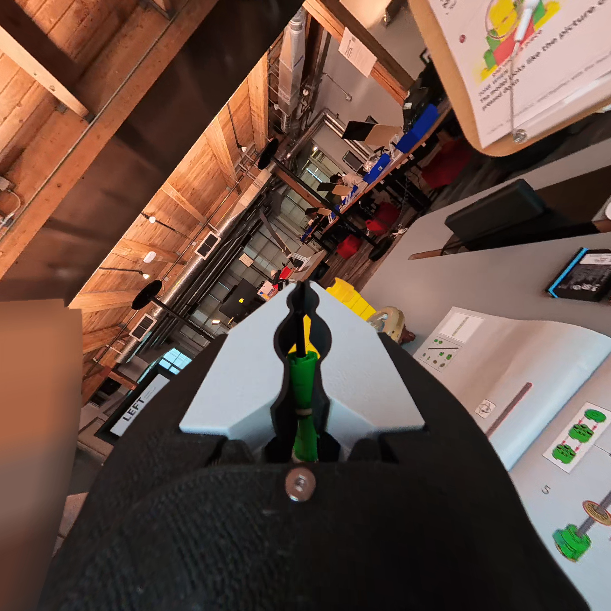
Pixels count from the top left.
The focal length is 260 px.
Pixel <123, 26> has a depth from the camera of 7.9 feet.
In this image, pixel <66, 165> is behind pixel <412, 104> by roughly 2.3 feet.
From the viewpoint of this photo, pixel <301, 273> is 6.8 feet away.
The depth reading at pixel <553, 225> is 1.1 feet.
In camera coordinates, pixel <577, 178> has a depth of 1.1 feet.
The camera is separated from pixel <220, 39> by 8.3 feet.
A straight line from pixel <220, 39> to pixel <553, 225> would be 11.6 feet long.
